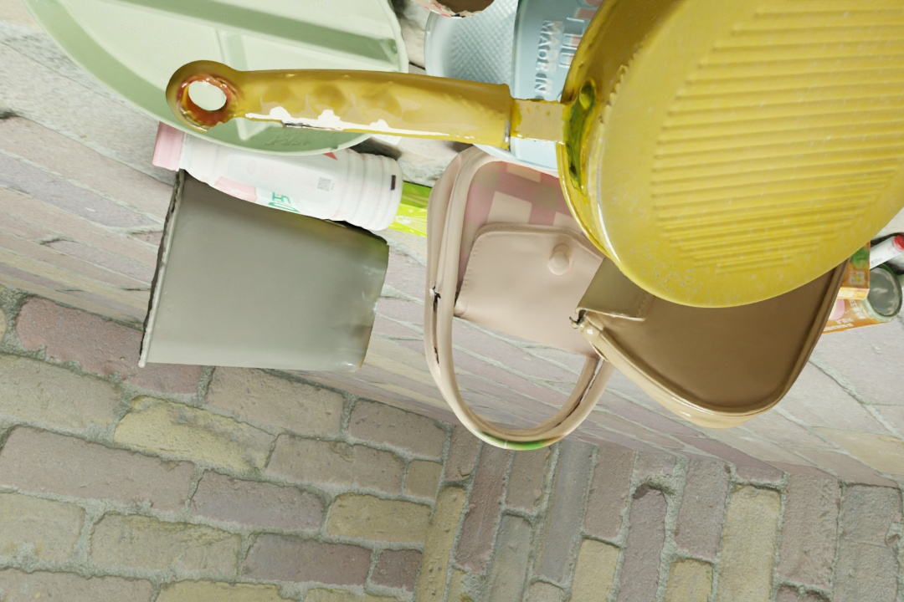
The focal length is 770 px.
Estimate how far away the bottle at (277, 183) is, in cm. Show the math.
Opposite edges: (154, 148), (400, 197)
Actual span ≈ 21.3 cm
Apparent span = sqrt((400 - 154)^2 + (197 - 148)^2) = 251 px
Depth = focal length * actual span / apparent span = 770 * 21.3 / 251 = 65.3 cm
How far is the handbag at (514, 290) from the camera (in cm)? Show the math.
Opposite edges: (476, 148), (507, 449)
Actual span ≈ 24.9 cm
Apparent span = sqrt((507 - 476)^2 + (449 - 148)^2) = 303 px
Depth = focal length * actual span / apparent span = 770 * 24.9 / 303 = 63.3 cm
